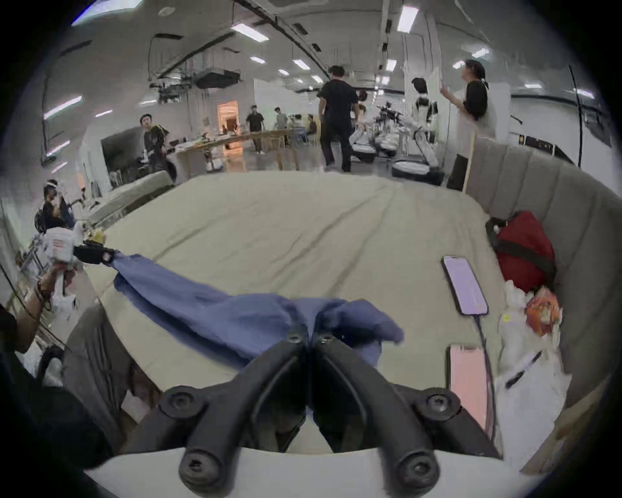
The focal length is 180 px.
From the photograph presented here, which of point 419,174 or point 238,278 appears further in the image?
point 419,174

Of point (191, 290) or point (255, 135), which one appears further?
point (255, 135)

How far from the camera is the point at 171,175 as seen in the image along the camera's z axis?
2.259 m

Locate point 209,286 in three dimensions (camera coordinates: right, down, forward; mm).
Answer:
(-202, 74, 326)

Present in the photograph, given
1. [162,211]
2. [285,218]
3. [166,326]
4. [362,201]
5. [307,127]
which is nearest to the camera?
[166,326]

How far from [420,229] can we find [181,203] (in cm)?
105.5

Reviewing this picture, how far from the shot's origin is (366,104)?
2718mm

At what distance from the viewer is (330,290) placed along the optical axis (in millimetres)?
321

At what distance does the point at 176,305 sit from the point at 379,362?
0.337 metres

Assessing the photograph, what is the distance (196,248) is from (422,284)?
0.549 metres

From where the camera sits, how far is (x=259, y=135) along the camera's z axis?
1.699 metres

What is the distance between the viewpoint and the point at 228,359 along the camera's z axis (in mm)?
199

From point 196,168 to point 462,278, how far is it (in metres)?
3.310

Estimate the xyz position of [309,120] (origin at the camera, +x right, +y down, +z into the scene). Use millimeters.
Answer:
(-67, -4835, 5798)

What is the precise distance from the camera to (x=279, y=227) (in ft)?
1.659

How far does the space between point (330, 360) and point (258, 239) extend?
16.39 inches

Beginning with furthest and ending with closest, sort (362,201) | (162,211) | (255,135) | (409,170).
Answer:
(409,170) → (255,135) → (162,211) → (362,201)

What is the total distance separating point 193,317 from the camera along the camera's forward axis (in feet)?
0.771

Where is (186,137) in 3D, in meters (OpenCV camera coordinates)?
(-5.060, -4.536, 5.432)

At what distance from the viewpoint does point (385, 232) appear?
1.529 feet

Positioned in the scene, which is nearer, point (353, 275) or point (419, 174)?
point (353, 275)

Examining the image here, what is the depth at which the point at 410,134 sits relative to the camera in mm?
1840

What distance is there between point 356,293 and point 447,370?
0.659ft
